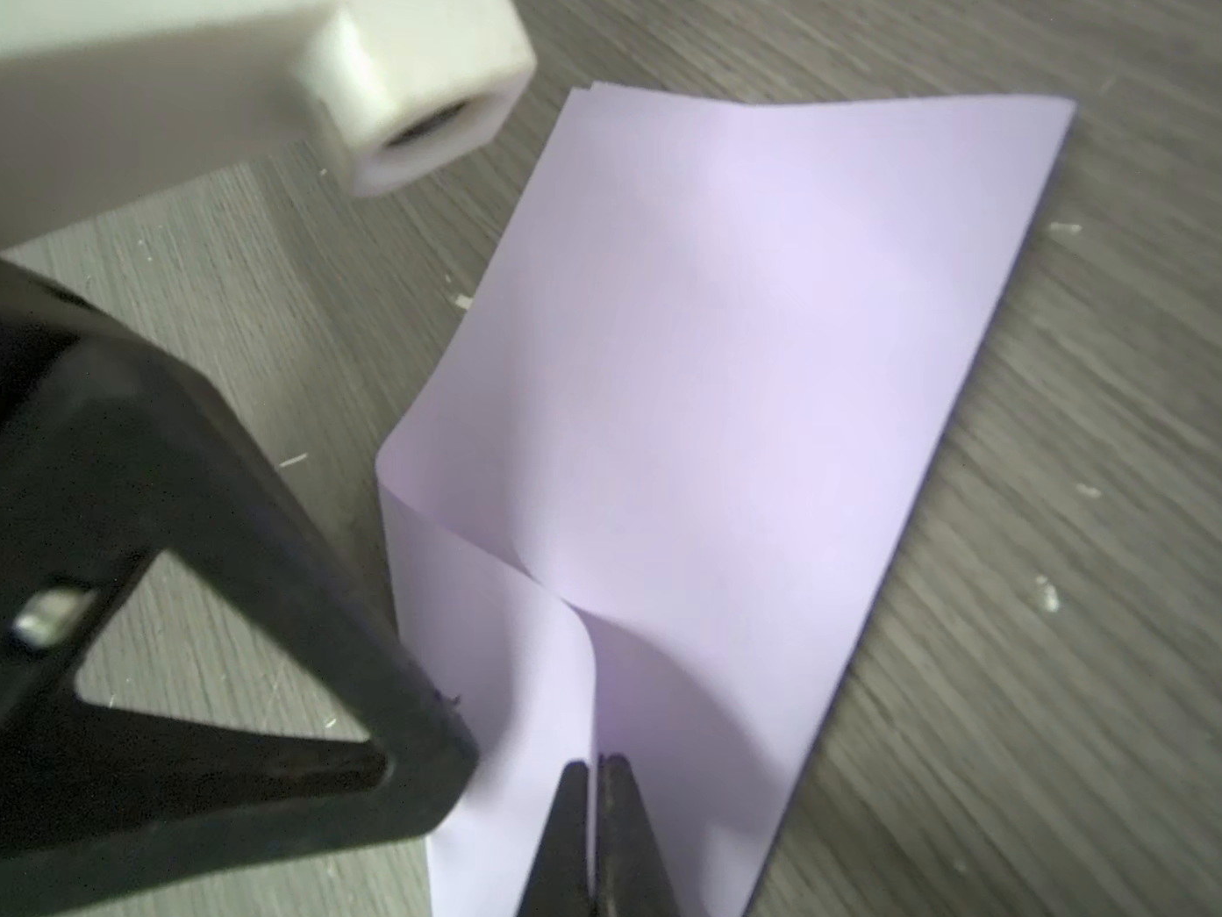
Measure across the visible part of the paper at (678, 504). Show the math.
Actual size: about 10.0 cm
Edges: (417, 396), (879, 587)
Apparent size = sqrt((879 - 417)^2 + (587 - 396)^2) = 500 px
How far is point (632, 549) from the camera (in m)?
0.106
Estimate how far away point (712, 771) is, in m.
0.092
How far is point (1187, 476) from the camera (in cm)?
7.9
